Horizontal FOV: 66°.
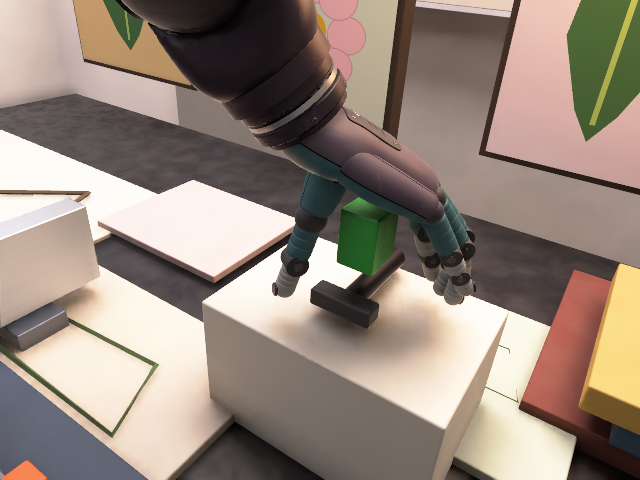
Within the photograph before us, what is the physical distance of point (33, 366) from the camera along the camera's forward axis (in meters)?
0.457

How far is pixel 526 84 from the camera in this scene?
2.105ft

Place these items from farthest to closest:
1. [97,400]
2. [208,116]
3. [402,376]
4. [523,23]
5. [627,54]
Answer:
[208,116] → [523,23] → [627,54] → [97,400] → [402,376]

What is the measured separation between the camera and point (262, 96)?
24.0cm

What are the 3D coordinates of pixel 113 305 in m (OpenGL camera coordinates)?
(-0.224, -0.071, -0.538)

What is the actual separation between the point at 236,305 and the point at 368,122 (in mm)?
177

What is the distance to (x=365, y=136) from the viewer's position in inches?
10.70

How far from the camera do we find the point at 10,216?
0.696 meters

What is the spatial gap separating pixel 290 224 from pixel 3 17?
2.879ft

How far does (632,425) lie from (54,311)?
0.522 meters

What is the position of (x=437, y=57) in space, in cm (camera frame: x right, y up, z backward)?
(42.5, 66.1, -179.3)

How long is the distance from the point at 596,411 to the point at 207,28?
1.277 ft

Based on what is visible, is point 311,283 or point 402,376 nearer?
point 402,376

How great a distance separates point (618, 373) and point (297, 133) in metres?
0.330

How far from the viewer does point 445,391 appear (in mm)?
317

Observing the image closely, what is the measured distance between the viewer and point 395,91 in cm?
74.4

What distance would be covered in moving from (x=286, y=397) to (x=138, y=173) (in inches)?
24.37

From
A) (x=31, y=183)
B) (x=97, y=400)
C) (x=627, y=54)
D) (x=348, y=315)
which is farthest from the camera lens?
(x=31, y=183)

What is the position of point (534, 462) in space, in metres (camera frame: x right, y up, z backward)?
(0.171, -0.178, -0.395)

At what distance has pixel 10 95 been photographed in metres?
1.139

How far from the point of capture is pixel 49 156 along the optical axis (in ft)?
2.908

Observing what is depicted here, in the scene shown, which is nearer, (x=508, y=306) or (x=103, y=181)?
(x=508, y=306)

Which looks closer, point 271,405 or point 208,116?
point 271,405
